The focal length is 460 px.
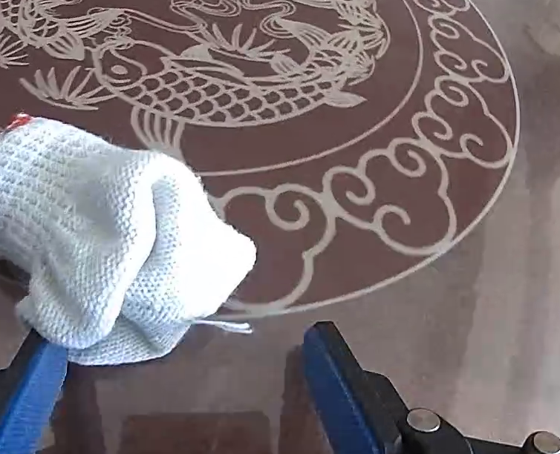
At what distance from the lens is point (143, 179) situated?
9.8 centimetres

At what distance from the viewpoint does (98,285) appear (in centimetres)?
9.3

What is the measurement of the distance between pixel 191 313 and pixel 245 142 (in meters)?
0.08

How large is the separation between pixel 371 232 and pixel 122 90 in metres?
0.11

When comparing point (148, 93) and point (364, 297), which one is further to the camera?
point (148, 93)

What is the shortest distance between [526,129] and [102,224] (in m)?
0.20

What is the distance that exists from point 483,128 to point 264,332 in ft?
0.44

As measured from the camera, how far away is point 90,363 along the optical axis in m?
0.11

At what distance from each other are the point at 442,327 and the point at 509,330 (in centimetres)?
2.9

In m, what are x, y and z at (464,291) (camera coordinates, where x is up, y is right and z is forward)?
(-0.023, 0.066, 0.151)

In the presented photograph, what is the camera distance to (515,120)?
198 millimetres

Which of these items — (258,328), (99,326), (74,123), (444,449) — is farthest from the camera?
(74,123)

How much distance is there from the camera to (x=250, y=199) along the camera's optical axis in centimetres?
15.4

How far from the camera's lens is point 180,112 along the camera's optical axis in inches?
6.56

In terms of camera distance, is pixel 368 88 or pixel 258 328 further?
pixel 368 88

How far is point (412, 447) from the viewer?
0.244ft

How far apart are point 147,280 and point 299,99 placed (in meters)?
0.11

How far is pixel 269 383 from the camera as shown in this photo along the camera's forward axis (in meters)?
0.13

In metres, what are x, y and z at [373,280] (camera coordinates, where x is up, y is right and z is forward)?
(-0.017, 0.031, 0.147)

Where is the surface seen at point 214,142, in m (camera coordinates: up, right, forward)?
(0.030, -0.023, 0.162)

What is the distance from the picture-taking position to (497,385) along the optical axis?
0.14 metres

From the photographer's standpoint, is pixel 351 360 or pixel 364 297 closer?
pixel 351 360

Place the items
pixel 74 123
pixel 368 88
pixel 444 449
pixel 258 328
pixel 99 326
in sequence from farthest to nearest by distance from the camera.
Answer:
pixel 368 88, pixel 74 123, pixel 258 328, pixel 99 326, pixel 444 449
